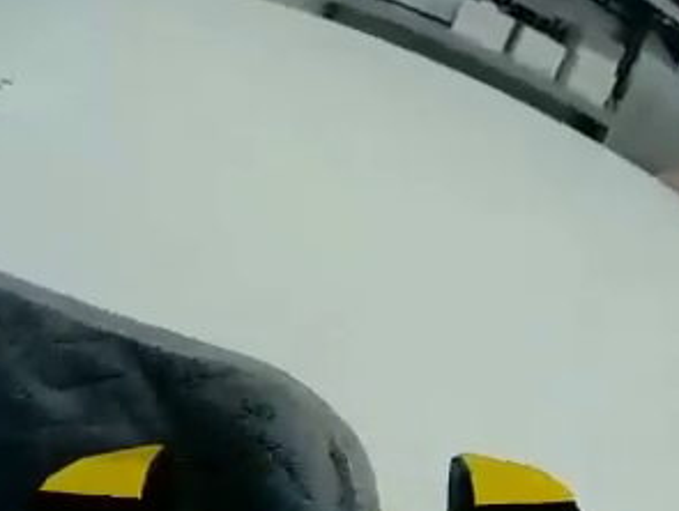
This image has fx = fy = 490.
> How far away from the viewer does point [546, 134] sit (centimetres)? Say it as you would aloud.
sixty-five centimetres
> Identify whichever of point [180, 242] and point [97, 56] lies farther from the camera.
point [97, 56]
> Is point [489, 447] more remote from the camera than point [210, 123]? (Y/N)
N
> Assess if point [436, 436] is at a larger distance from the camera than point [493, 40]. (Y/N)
N
